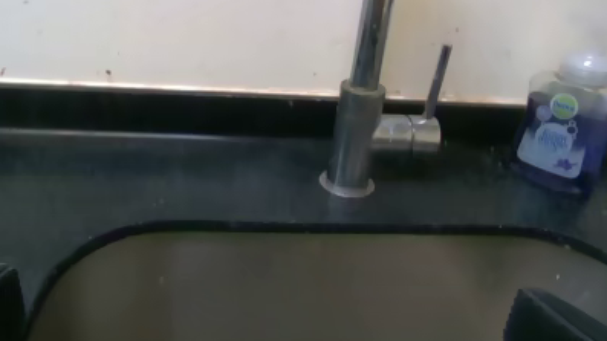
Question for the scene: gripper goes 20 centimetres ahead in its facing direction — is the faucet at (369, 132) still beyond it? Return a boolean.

true

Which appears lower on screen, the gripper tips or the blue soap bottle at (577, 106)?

the gripper tips

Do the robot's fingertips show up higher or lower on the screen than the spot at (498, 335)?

higher

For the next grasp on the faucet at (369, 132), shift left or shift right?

right

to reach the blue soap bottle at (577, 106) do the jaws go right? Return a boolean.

true

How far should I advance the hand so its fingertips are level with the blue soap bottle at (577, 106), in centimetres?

28.4

